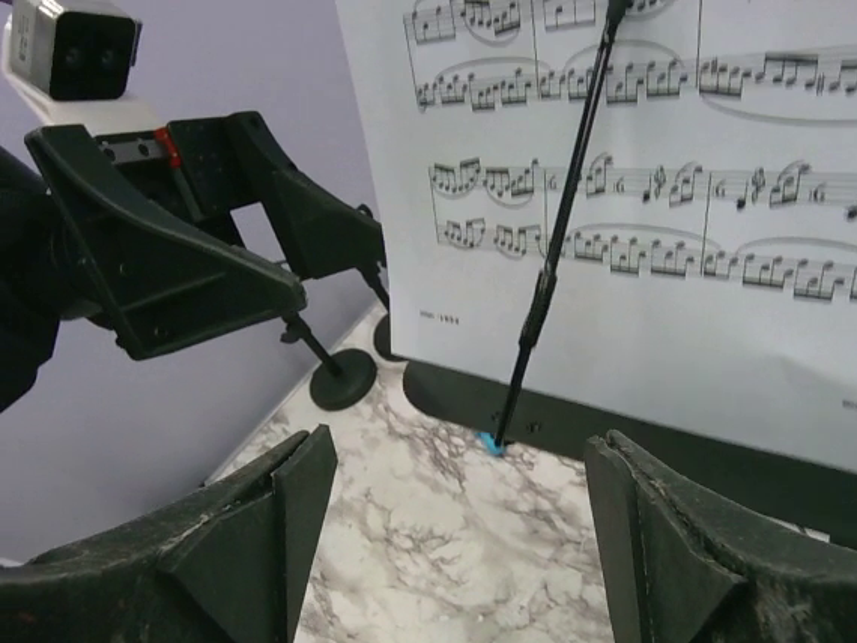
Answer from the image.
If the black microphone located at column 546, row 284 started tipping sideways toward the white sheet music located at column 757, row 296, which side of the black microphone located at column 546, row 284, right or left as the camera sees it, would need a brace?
right
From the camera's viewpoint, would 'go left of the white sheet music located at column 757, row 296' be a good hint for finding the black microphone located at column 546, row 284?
yes
